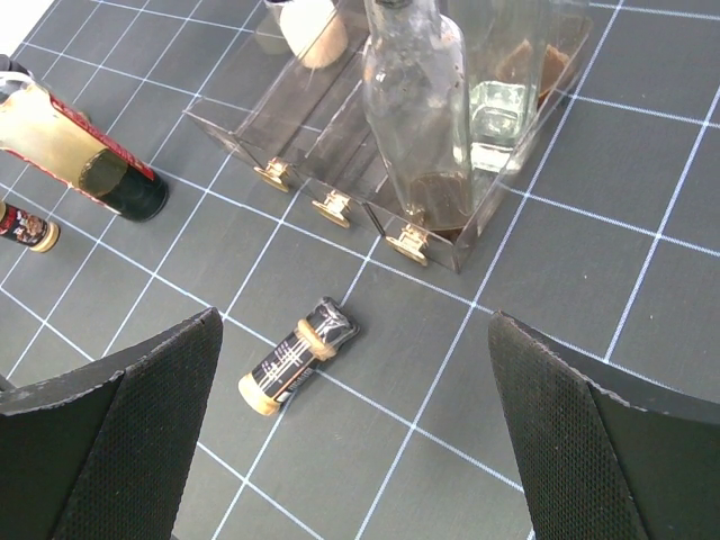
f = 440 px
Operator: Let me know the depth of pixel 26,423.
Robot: 6.4 cm
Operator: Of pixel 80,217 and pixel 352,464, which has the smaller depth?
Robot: Pixel 352,464
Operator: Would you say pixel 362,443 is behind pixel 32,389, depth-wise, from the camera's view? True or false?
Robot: True
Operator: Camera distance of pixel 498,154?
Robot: 36.6 cm
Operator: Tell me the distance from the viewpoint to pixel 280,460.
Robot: 36.5 cm
